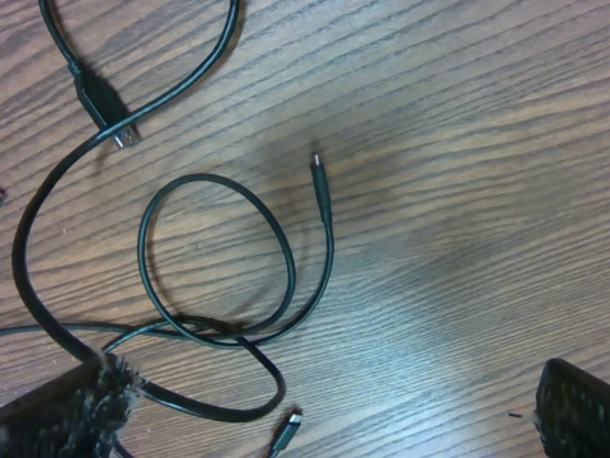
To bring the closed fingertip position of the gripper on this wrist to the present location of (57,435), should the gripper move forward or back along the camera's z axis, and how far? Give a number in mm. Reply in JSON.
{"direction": "back", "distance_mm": 17}

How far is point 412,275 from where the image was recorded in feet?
0.813

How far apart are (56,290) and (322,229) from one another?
17.1 cm

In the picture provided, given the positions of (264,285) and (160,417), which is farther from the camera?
(160,417)

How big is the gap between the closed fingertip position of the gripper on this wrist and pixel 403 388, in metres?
0.197

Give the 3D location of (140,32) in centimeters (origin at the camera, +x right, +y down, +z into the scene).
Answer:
(-8.7, -10.4, 22.5)

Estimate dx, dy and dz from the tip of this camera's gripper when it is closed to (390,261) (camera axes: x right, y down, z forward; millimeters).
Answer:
(44, -15, 152)

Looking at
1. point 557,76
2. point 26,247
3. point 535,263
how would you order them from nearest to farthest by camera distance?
point 557,76
point 535,263
point 26,247

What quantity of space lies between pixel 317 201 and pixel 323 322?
7.8 centimetres

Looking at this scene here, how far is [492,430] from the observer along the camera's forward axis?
0.894 ft

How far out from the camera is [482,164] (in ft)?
0.746

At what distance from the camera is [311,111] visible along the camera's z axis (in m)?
0.228

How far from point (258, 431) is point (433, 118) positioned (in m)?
0.234

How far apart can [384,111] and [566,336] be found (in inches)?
7.26

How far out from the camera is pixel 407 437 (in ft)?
0.914

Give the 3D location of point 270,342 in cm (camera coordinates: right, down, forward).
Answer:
(-2.2, 7.3, 26.7)

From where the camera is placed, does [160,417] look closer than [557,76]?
No

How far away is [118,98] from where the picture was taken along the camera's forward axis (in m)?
0.235

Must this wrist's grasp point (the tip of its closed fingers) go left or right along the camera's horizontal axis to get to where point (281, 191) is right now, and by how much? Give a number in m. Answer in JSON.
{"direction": "left", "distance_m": 0.021}

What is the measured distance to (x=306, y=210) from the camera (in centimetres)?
24.3

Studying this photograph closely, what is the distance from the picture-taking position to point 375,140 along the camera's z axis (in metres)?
0.229

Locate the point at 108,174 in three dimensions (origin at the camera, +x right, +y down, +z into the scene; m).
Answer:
(-0.112, -0.031, 0.247)

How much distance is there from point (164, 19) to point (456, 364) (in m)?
0.266

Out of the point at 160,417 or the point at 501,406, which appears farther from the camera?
the point at 160,417

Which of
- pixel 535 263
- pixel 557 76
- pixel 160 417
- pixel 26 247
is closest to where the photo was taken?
pixel 557 76

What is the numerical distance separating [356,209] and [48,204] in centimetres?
18.1

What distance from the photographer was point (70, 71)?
233 millimetres
